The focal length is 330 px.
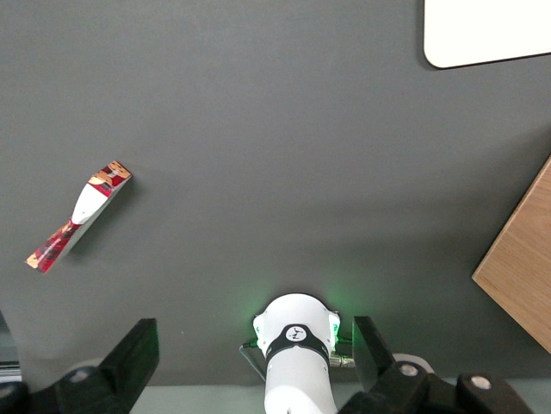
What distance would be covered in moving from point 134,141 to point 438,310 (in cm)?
70.1

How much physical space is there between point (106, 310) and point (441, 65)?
0.822 m

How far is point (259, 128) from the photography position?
0.590m

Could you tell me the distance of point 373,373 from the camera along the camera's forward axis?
0.115 m

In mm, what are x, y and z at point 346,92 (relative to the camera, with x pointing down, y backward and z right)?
(-200, -563, 116)

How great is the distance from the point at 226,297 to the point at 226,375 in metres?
0.223

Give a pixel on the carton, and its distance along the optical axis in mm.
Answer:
(79, 216), 575 mm

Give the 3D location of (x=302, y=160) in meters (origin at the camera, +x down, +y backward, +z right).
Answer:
(-0.092, -0.607, 0.045)

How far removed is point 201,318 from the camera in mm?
742

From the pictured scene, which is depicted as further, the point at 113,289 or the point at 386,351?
the point at 113,289

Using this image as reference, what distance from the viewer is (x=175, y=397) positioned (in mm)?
798

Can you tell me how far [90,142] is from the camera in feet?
2.002

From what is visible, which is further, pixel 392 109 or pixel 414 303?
pixel 414 303

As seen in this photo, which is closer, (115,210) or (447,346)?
(115,210)

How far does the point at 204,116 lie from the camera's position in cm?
58.6

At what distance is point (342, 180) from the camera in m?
0.618

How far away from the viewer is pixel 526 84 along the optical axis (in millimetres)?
548

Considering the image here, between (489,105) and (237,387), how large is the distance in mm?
800
